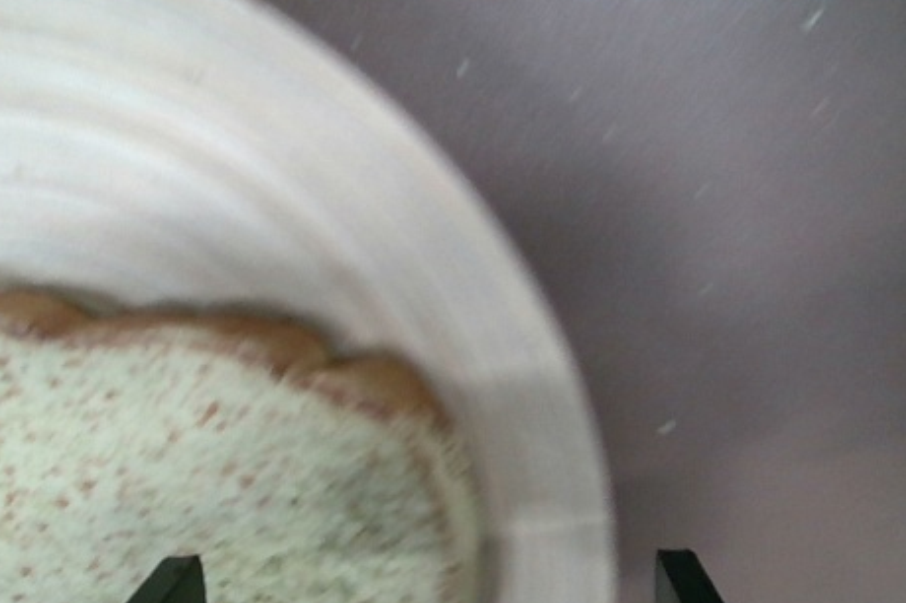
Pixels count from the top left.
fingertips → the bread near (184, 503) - 2.3 in
